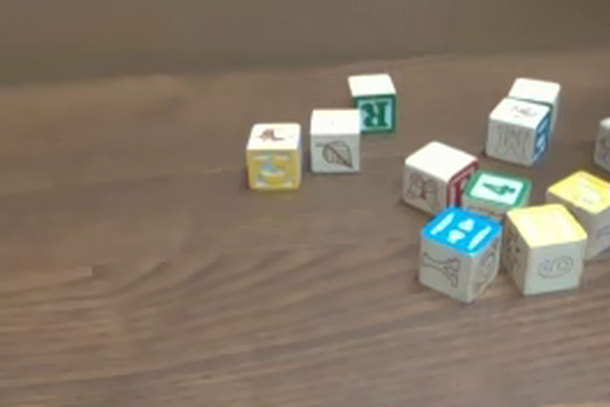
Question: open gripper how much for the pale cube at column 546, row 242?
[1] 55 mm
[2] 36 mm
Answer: 2

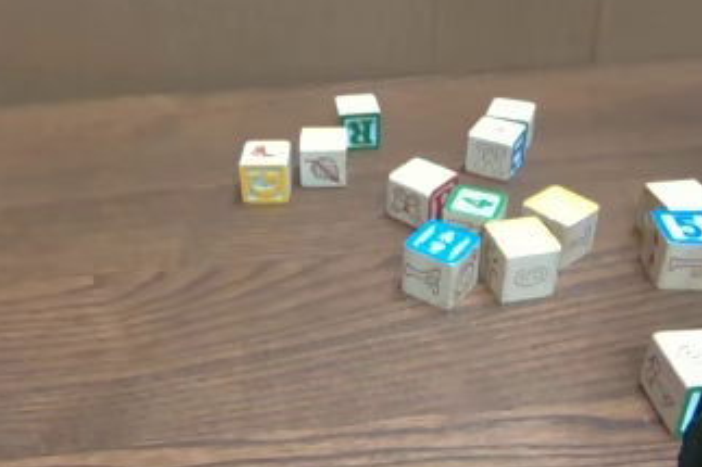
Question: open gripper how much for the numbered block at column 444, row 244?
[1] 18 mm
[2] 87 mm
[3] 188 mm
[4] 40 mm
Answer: 4

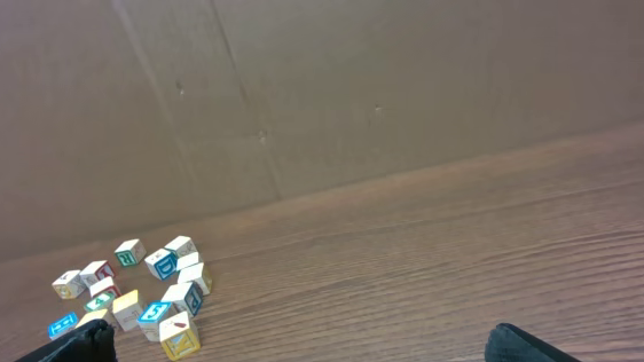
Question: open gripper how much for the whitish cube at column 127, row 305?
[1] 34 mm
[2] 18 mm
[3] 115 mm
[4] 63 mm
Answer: 1

